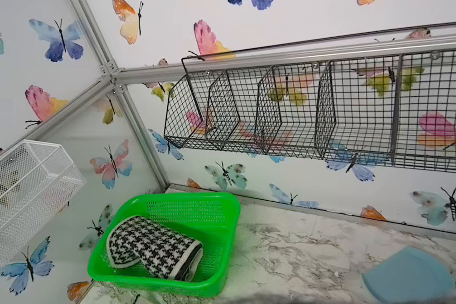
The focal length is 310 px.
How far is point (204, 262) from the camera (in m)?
0.790
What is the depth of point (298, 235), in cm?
77.3
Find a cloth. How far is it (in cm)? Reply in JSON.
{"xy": [142, 241], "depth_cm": 76.1}
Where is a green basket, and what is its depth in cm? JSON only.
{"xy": [200, 214], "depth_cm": 87.0}
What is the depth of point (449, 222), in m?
0.671
